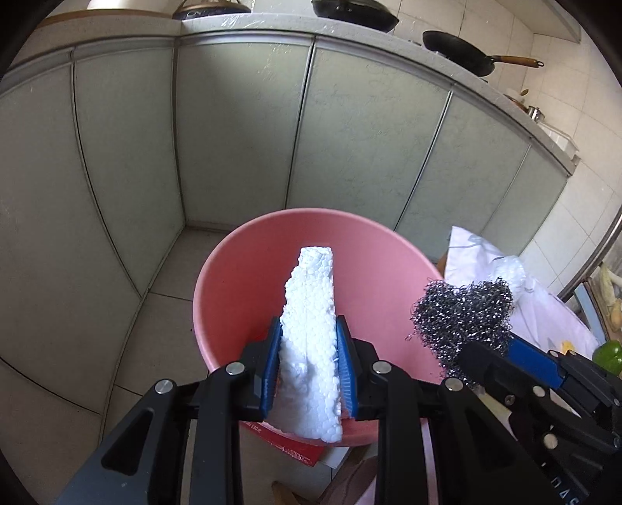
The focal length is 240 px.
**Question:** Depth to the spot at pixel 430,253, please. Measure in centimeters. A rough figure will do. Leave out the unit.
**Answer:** 90

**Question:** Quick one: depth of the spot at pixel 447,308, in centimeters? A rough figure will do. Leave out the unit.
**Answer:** 11

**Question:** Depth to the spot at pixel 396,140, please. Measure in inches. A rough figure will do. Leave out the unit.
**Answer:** 23

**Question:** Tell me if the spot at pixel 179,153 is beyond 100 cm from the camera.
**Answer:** no

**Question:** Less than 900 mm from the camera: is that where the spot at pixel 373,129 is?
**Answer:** yes

